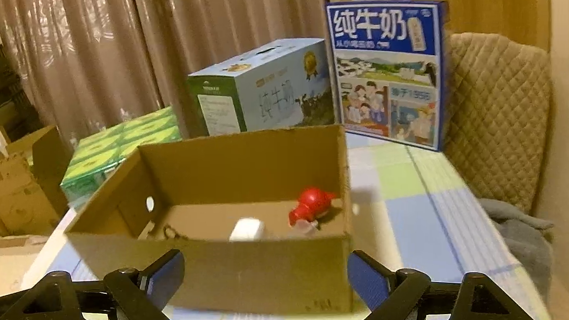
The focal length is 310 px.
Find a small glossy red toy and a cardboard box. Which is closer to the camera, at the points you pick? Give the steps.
Small glossy red toy: at (314, 200), depth ≈ 43.3 cm
Cardboard box: at (98, 153), depth ≈ 59.2 cm
Comparison: 43.3 < 59.2
Closer to the camera: small glossy red toy
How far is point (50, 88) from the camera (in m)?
1.471
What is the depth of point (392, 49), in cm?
48.7
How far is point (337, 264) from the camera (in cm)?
26.5
